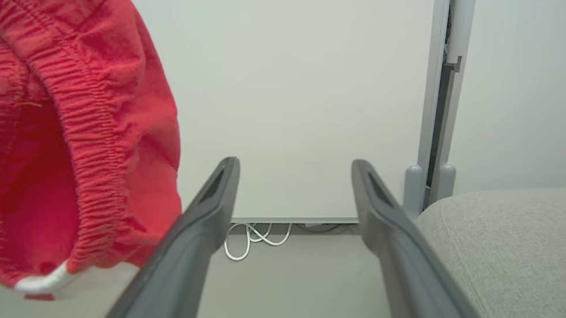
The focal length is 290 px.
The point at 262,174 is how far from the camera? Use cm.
76.6 cm

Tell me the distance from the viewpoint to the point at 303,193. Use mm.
776 mm

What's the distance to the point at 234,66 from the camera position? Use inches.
25.5 in

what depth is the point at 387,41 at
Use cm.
57.7 cm

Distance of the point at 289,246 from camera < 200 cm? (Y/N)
Y

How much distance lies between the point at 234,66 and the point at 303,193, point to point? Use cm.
37.2 cm

